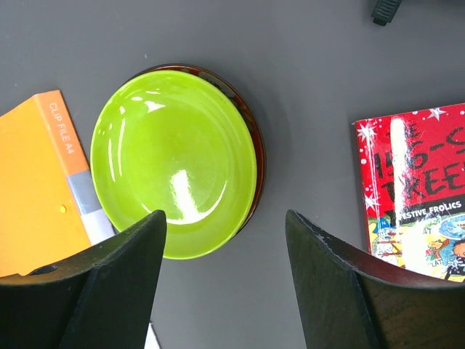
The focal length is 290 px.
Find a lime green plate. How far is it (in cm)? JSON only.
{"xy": [175, 163], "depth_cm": 24.1}
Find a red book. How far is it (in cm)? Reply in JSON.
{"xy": [418, 189], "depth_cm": 18.6}
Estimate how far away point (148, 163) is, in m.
0.249
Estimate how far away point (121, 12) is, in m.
0.251
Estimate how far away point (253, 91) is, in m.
0.227
